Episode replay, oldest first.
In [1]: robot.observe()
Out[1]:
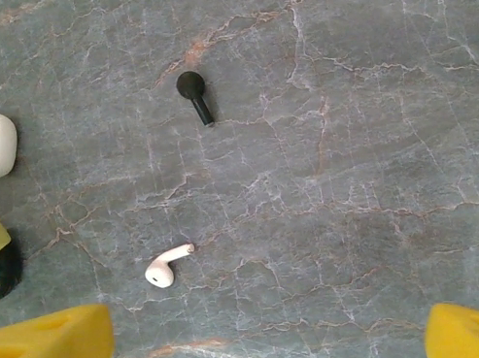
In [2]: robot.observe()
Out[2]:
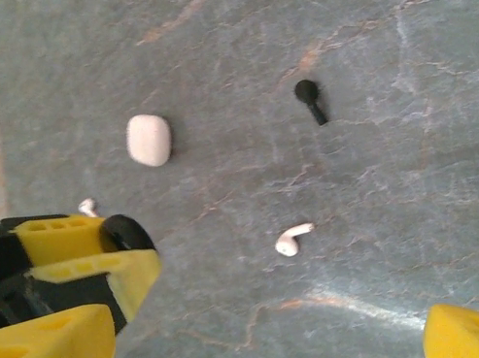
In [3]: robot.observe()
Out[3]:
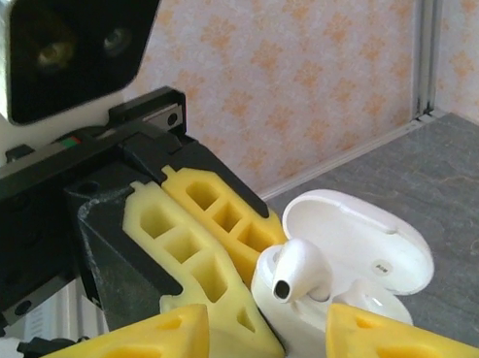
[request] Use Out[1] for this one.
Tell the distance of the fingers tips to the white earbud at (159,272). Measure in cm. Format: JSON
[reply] {"estimate_cm": 13.9}
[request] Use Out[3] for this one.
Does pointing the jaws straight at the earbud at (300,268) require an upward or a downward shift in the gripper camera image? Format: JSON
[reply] {"estimate": "up"}
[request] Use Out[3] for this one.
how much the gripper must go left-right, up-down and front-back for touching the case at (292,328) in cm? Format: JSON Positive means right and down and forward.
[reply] {"right_cm": 0.6, "down_cm": 0.7, "forward_cm": 0.5}
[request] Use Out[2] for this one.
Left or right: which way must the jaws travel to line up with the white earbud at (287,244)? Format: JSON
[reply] {"estimate": "right"}
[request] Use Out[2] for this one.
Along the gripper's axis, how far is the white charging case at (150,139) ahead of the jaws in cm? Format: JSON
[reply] {"estimate_cm": 24.4}
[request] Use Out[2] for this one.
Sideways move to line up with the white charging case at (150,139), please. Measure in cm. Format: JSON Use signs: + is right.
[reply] {"right_cm": -10.2}
